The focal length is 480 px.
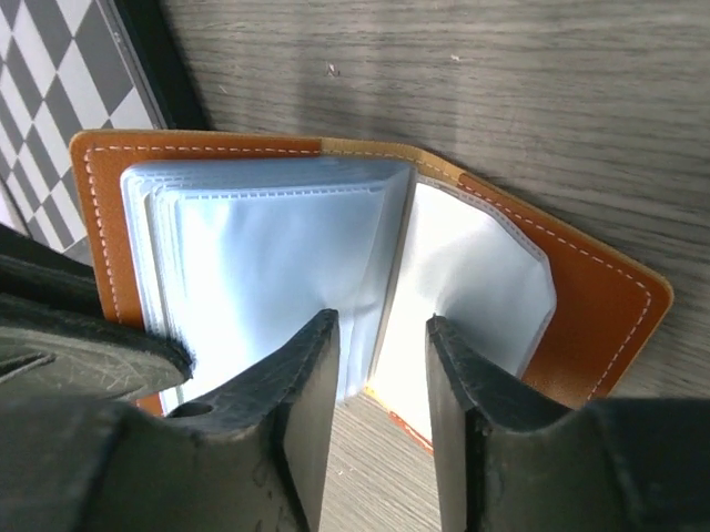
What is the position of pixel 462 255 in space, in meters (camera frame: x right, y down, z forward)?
(0.029, -0.003, 0.128)

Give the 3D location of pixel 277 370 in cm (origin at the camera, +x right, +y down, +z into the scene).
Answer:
(-1.5, 2.1, 9.7)

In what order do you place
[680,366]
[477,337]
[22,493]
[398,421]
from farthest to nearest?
[398,421] > [477,337] > [680,366] > [22,493]

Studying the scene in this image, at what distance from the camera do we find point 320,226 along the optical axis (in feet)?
0.429

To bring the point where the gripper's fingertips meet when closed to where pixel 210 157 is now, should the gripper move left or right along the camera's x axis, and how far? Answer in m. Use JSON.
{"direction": "left", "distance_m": 0.046}

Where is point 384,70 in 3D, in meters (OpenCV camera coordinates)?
(0.008, -0.055, 0.133)

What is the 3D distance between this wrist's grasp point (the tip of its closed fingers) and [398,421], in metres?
0.053

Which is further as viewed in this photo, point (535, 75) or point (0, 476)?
point (535, 75)

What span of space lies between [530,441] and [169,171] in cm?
10.8

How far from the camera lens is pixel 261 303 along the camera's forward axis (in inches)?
5.44

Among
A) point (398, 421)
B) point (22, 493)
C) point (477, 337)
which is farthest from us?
point (398, 421)

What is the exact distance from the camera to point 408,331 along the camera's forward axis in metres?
0.154

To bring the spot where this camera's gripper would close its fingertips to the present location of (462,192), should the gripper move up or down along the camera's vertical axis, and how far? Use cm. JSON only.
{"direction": "up", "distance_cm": 3.7}

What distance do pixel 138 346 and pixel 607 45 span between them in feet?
0.454

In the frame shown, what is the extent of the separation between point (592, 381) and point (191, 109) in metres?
0.177

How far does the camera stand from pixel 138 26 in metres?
0.185

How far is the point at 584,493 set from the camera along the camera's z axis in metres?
0.038

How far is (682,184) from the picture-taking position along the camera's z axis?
0.301 feet

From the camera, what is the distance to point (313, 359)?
0.105m

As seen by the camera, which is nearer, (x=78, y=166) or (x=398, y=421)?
(x=78, y=166)

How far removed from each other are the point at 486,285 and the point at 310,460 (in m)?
0.062

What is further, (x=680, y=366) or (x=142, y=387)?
(x=142, y=387)

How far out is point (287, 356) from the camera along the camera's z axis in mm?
105

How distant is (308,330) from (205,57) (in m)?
0.126

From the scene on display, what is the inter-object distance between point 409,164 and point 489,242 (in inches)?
1.28

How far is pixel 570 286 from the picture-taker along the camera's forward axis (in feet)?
0.374

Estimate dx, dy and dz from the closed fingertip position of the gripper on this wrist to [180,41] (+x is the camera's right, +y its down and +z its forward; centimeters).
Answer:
(-7.8, -10.7, 4.8)
